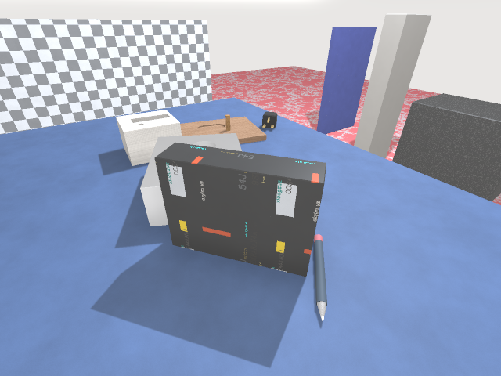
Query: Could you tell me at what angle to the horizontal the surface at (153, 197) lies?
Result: approximately 90°
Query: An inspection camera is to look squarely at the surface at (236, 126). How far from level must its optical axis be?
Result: approximately 90°
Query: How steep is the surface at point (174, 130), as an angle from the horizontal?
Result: approximately 90°
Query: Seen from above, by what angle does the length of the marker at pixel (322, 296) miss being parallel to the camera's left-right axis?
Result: approximately 80°
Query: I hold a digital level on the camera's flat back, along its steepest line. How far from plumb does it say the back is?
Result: approximately 33°
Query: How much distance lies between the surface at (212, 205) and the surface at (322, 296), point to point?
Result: approximately 15 cm
